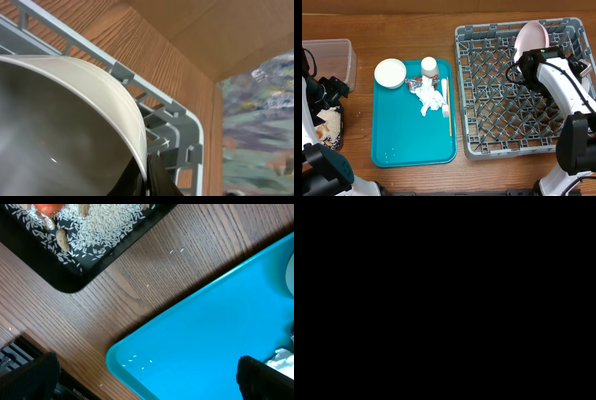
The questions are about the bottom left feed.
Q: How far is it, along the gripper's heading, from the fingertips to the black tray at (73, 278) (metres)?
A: 0.166 metres.
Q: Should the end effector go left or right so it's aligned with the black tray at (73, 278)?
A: Left.
